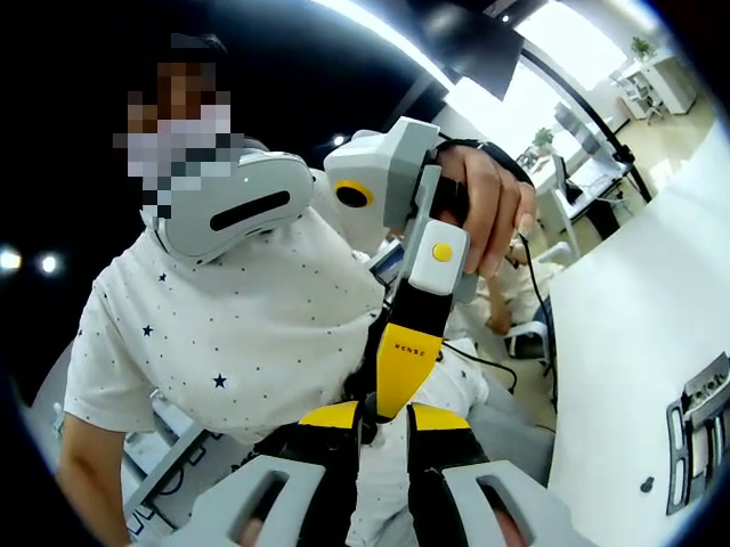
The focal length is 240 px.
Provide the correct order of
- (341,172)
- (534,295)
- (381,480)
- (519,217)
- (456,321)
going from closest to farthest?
(519,217) < (341,172) < (381,480) < (534,295) < (456,321)

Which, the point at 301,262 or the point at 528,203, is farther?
the point at 301,262

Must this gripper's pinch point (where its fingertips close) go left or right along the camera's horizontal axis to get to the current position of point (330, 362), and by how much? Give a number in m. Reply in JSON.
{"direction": "left", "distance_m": 0.046}

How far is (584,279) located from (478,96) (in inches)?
165.03

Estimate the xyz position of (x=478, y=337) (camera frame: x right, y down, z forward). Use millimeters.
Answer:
(463, 223, 1021)

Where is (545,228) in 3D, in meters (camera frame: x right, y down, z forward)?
(2.194, -0.787, 2.522)

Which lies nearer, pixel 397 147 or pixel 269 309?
pixel 397 147

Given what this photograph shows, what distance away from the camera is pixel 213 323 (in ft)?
0.580

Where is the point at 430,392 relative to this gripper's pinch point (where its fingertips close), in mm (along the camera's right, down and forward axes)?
(55, 53, 120)

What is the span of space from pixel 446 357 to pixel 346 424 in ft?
0.820

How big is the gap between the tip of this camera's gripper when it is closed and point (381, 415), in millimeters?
17

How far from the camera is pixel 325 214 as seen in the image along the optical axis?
32.6cm

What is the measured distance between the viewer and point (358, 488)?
0.601 ft

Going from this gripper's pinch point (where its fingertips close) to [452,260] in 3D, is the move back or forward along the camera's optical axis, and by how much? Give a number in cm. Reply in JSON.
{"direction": "back", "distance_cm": 2.9}

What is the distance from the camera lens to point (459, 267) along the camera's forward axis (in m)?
0.096

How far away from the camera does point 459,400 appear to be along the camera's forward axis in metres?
0.261

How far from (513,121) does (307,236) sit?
14.208 feet

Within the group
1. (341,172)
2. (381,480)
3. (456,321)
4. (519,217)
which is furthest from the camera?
(456,321)

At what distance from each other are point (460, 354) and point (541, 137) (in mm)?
3042

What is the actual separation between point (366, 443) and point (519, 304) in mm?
976

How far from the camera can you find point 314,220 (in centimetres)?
28.6

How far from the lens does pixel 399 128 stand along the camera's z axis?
129 millimetres

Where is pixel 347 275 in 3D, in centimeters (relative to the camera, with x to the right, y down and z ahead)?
(-3.3, -1.5, 26.7)

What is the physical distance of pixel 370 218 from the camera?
17.2cm

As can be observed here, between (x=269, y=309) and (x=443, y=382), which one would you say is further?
(x=443, y=382)

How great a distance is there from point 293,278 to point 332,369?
0.097m

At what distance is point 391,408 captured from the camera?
0.348 ft
